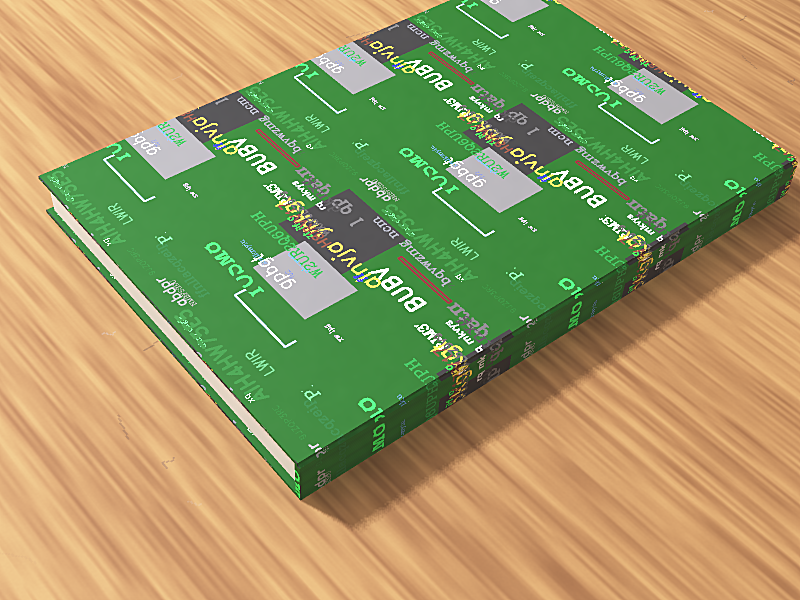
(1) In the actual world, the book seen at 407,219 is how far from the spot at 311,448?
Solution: ~8.5 cm.
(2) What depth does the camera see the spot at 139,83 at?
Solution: ~40.8 cm.
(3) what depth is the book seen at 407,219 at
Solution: ~34.6 cm.
